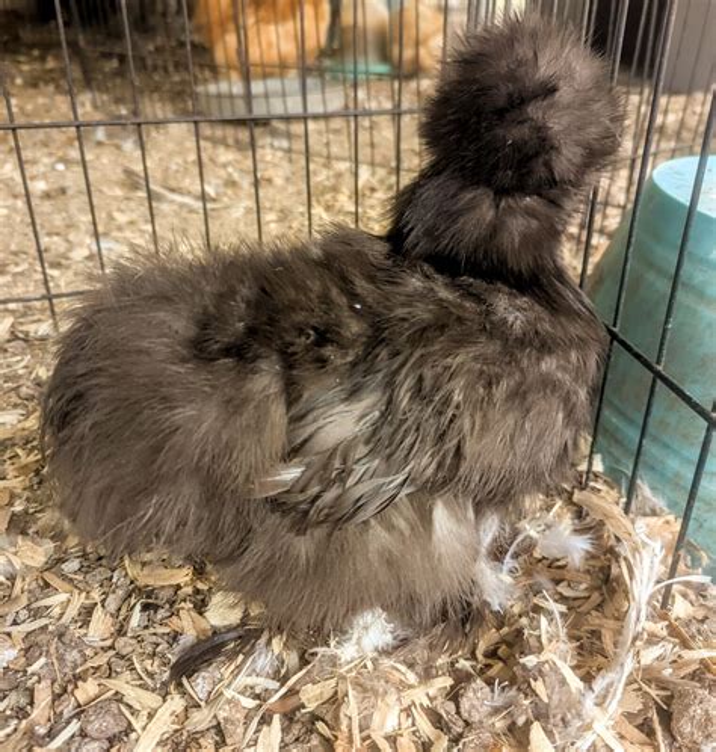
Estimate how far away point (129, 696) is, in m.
0.40
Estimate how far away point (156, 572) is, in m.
0.46
